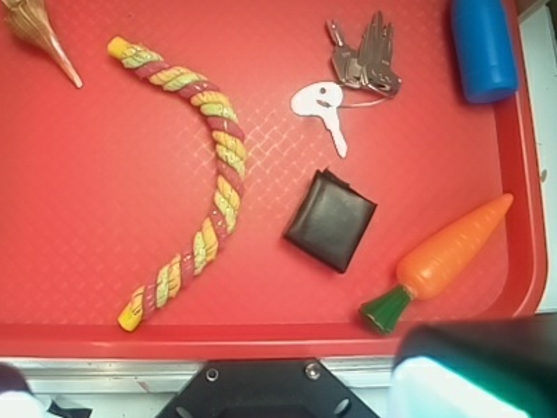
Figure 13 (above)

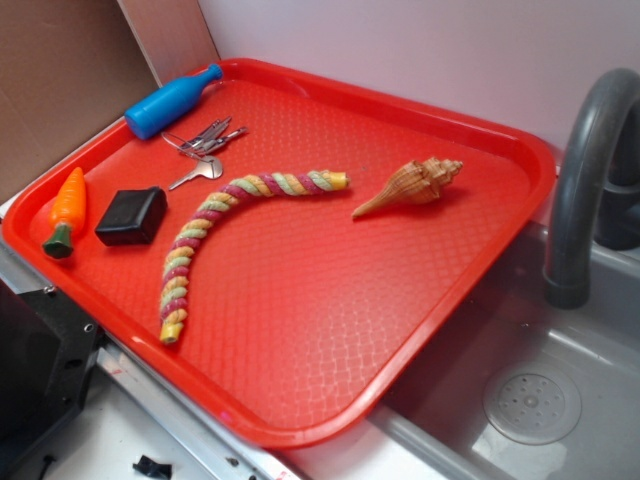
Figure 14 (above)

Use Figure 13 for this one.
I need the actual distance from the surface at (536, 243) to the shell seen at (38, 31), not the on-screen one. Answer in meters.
0.357
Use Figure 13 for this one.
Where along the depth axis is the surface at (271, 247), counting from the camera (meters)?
0.303
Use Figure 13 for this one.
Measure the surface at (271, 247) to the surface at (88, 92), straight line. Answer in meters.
0.162
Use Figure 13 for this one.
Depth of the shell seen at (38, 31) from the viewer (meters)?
0.280
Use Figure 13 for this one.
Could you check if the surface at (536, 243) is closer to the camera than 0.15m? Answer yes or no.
no
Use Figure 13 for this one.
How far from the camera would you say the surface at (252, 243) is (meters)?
0.302
